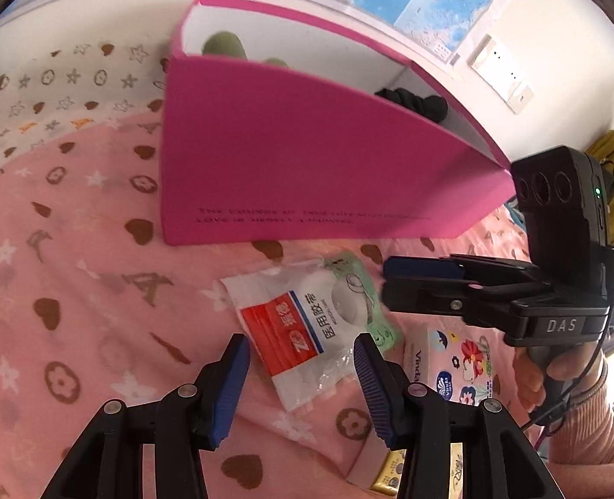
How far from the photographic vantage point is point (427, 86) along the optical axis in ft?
0.91

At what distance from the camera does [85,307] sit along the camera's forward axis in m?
0.09

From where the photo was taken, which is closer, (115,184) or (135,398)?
(135,398)

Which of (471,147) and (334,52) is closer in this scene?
(471,147)

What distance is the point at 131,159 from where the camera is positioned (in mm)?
157

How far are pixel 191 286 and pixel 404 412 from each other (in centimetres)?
11.3

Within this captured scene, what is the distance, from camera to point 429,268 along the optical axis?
0.542 ft

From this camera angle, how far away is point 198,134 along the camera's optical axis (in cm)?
8.3

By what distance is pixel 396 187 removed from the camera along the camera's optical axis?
147 millimetres

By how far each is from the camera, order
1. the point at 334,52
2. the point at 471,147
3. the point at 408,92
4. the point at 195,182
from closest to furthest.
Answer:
the point at 195,182, the point at 471,147, the point at 408,92, the point at 334,52

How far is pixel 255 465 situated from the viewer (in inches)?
3.46

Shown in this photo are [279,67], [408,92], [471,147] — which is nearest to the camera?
[279,67]

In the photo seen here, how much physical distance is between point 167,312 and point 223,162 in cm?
7.6

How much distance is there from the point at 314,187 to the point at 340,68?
0.877 feet

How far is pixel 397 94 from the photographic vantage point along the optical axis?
22.9cm

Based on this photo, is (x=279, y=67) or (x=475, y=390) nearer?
(x=279, y=67)

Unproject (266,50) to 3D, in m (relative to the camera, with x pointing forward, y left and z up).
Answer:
(0.244, 0.045, 0.236)

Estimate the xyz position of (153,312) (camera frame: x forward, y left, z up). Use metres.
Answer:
(0.111, 0.075, -0.030)

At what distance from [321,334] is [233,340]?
47mm

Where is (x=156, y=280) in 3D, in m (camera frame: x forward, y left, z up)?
(0.120, 0.078, -0.015)

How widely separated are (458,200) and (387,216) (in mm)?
67

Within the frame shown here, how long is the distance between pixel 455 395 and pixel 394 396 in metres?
0.09

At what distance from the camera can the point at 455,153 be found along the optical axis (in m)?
0.13
